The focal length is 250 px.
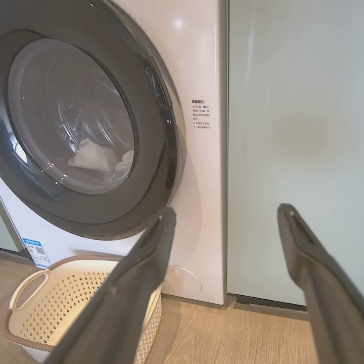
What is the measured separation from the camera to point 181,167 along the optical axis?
0.47 m

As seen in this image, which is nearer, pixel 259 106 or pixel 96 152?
pixel 259 106

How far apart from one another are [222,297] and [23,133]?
0.60 m

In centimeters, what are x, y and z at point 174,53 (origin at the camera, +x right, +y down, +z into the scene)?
(-1.1, -19.6, 38.2)

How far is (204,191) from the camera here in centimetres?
48.4

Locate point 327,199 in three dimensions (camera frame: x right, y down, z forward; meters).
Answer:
(0.256, 0.032, 0.402)

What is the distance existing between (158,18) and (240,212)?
0.35 m

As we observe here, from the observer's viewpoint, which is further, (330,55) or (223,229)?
(223,229)

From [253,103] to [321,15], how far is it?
0.14m

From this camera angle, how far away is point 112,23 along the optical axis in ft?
1.22

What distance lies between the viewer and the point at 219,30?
34.0 centimetres

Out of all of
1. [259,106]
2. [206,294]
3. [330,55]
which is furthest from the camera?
[206,294]

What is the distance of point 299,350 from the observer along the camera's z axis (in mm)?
532

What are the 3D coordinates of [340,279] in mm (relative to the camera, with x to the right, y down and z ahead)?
(44, 27, 62)

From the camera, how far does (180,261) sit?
60.6cm

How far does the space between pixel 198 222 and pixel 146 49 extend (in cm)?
33.0

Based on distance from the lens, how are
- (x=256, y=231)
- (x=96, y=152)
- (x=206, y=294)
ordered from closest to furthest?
(x=256, y=231) → (x=96, y=152) → (x=206, y=294)

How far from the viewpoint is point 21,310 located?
57.9 cm

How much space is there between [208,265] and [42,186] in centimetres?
41.0

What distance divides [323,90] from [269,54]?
3.72 inches

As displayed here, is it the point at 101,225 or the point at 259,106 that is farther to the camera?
the point at 101,225

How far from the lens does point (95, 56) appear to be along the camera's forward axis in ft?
1.37

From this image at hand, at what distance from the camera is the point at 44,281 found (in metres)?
0.64
